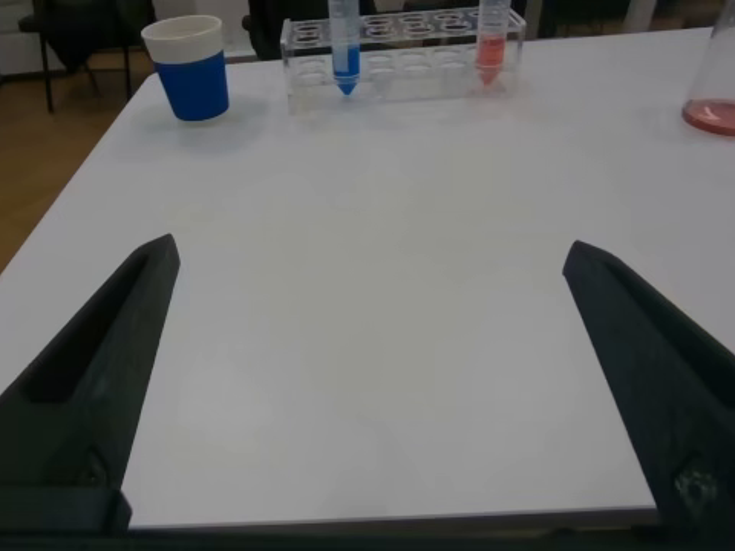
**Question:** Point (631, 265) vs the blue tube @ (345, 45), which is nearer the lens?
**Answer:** Point (631, 265).

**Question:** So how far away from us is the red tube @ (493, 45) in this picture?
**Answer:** 0.493 meters.

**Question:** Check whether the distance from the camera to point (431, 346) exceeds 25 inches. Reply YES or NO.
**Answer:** NO.

